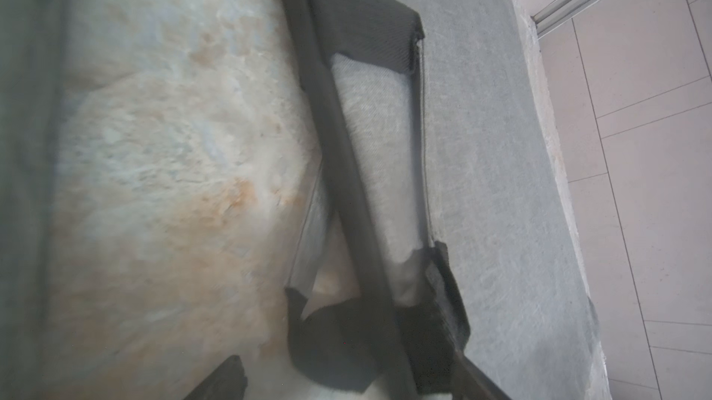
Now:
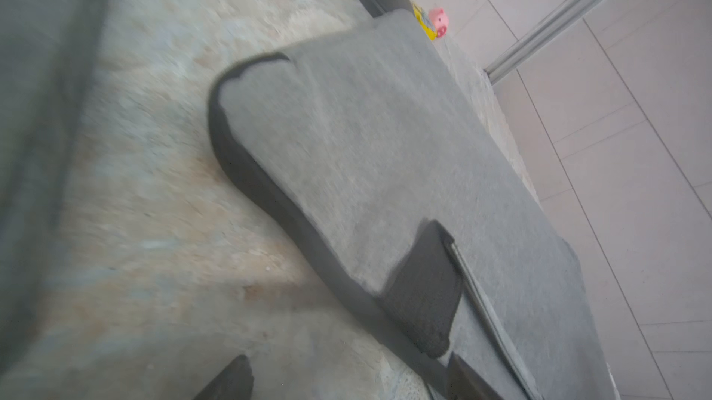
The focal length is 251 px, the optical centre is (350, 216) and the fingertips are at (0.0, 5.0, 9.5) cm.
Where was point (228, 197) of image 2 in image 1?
[238, 239]
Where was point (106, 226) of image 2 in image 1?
[103, 304]
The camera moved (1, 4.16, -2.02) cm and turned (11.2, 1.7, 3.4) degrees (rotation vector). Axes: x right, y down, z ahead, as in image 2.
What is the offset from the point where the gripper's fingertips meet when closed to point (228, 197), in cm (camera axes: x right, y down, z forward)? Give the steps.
Match in image 1: (238, 239)
Lens distortion: small
Without the rotation = (238, 239) rotated by (-11.2, -1.7, -3.4) degrees = (227, 298)
Disparity in y = 298 - 197 = 101 px
Pixels from centre = 298 - 216 = 82 px
Depth = (focal length * move down - pixels from centre * move ahead) / disparity = (251 * 4.16 - 82 * (-2.02)) / 101 = (1044.16 - (-165.64)) / 101 = 1209.8 / 101 = 12.0 cm
Right of the camera = (x - centre x) * depth / focal length = (228 - 350) * 12.0 / 251 = -5.8 cm
Down from the camera = (y - centre y) * depth / focal length = (197 - 216) * 12.0 / 251 = -0.9 cm
From the fingertips = (right, down, depth) - fingertips = (-5.8, -0.9, 12.0) - (0.0, 5.0, 9.5) = (-5.8, -5.9, 2.5) cm
Is that point where the fingertips would close? no
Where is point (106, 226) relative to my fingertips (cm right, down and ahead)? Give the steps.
Match in image 1: (103, 304)
Lens distortion: small
Without the rotation = (103, 304) rotated by (-11.2, -1.7, -3.4) degrees = (69, 386)
Disparity in y = 386 - 226 = 160 px
Pixels from centre = 386 - 216 = 170 px
Depth = (focal length * move down - pixels from centre * move ahead) / disparity = (251 * 4.16 - 170 * (-2.02)) / 160 = (1044.16 - (-343.4)) / 160 = 1387.56 / 160 = 8.7 cm
Right of the camera = (x - centre x) * depth / focal length = (106 - 350) * 8.7 / 251 = -8.5 cm
Down from the camera = (y - centre y) * depth / focal length = (226 - 216) * 8.7 / 251 = 0.3 cm
From the fingertips = (right, down, depth) - fingertips = (-8.5, 0.3, 8.7) - (0.0, 5.0, 9.5) = (-8.5, -4.7, -0.8) cm
Is that point where the fingertips would close? no
